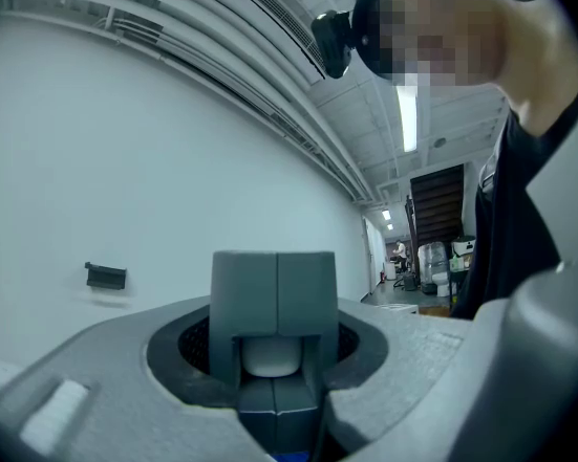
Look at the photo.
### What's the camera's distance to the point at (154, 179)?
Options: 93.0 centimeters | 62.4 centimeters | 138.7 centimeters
62.4 centimeters

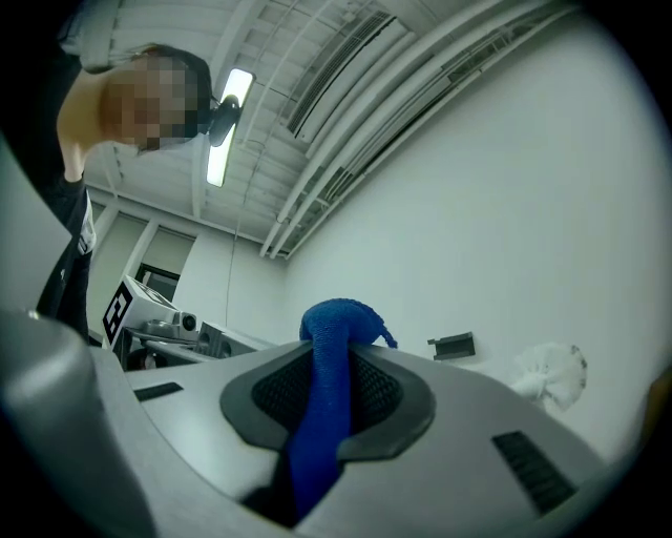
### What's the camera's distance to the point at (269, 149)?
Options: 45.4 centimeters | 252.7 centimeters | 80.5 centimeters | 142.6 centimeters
142.6 centimeters

